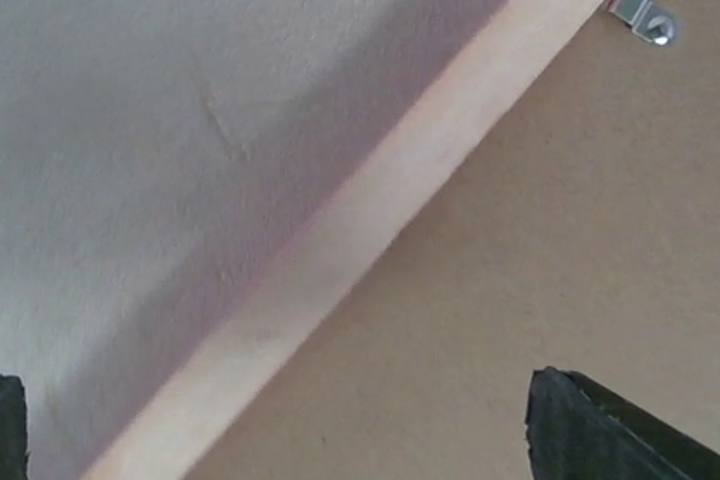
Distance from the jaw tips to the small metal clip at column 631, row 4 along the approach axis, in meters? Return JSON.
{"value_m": 0.076}
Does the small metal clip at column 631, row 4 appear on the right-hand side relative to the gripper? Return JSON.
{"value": true}
